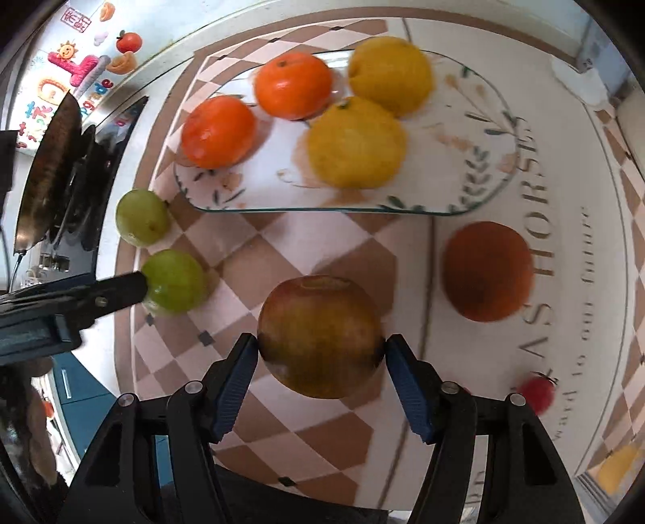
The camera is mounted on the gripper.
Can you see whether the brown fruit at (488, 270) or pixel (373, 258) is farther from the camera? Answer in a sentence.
Of the brown fruit at (488, 270) and pixel (373, 258), the one farther from the camera is pixel (373, 258).
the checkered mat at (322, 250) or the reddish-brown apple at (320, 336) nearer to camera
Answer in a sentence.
Of the two, the checkered mat at (322, 250) and the reddish-brown apple at (320, 336), the one nearest the camera is the reddish-brown apple.
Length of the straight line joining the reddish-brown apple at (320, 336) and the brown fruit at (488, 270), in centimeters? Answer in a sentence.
Taking depth into account, the reddish-brown apple at (320, 336) and the brown fruit at (488, 270) are 8.4cm apart.
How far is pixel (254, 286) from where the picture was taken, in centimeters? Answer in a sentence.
From where the picture was taken, pixel (254, 286) is about 17.8cm away.
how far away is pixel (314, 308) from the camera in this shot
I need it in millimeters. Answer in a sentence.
Measured from the camera, pixel (314, 308) is 94mm away.
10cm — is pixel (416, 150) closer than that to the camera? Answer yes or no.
no
